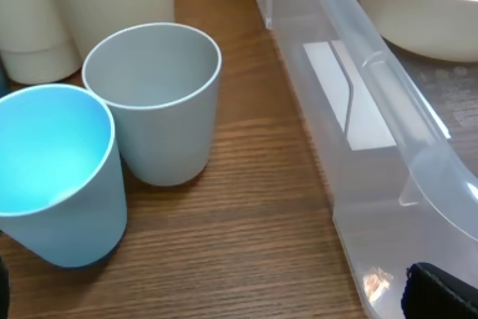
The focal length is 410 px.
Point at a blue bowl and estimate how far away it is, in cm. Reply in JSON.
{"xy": [35, 171], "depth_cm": 23.1}
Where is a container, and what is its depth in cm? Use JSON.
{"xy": [436, 163], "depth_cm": 11.3}
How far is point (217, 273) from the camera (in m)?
0.224
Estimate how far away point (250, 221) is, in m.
0.245
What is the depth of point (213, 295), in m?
0.216
